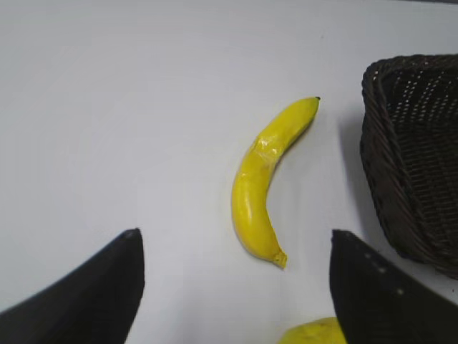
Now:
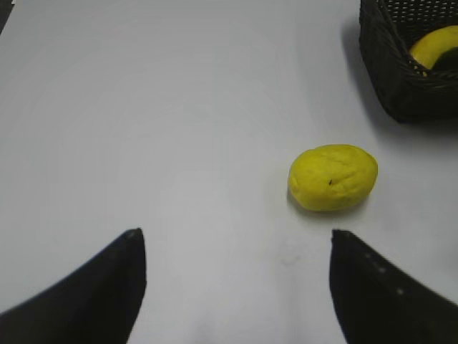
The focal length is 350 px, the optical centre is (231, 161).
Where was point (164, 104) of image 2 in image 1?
[112, 224]
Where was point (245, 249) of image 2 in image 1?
out of view
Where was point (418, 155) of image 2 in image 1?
hidden
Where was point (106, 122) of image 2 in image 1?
[38, 256]
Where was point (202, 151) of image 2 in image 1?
[159, 294]
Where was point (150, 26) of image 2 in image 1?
[93, 107]
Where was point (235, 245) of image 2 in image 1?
out of view
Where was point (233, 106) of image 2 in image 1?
[197, 225]
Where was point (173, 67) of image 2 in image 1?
[122, 168]
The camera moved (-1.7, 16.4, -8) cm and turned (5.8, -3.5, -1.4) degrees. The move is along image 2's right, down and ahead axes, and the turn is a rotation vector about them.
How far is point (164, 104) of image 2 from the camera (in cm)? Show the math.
Same point in image 1: (112, 224)
Lens distortion: small
Without the rotation = (112, 224) rotated by (-5.8, 3.5, 1.4) degrees = (131, 257)
Disparity in y = 257 − 104 = 153 px
Pixels from centre = 257 − 161 = 96 px
Depth = (focal length × move down − pixels from centre × move ahead) / disparity = (350 × 16.4 − 96 × (-8)) / 153 = (5740 − (-768)) / 153 = 6508 / 153 = 42.5 cm
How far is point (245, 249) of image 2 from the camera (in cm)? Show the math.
Same point in image 1: out of view, so can't triangulate
Depth by eye ≈ 33.9 cm
